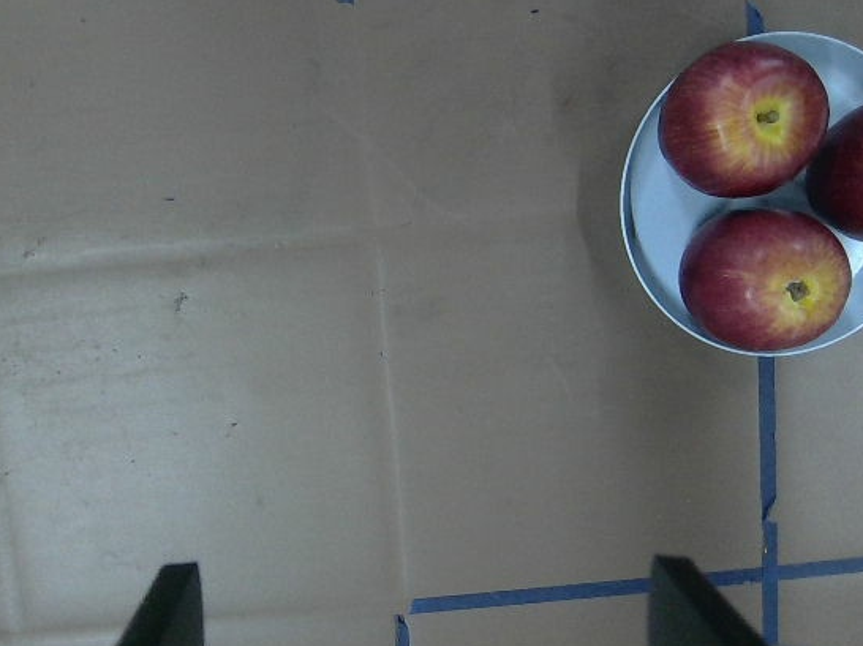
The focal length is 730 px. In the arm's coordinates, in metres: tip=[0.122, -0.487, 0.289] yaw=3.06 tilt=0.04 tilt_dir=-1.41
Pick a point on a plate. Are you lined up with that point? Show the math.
Plate: at (664, 210)
Going straight down, the gripper lands at: (392, 380)
Error right in the image ≈ 0.161 m
Error up in the image ≈ 0.100 m
Image right, in the arm's axes = (cos(yaw), sin(yaw)) = (cos(3.06), sin(3.06)) = (-0.997, 0.082)
Image up, in the arm's axes = (-sin(yaw), cos(yaw)) = (-0.082, -0.997)
Move = error right × image right + error up × image up = 0.161 × (-0.997, 0.082) + 0.100 × (-0.082, -0.997) = (-0.169, -0.086) m
Target = tip + move = (0.122, -0.487) + (-0.169, -0.086) = (-0.047, -0.573) m
Length of the move = √((-0.169)² + (-0.086)²) = 0.190 m
Lined up (within 0.02 m)? 0.190 ≥ 0.02, so no
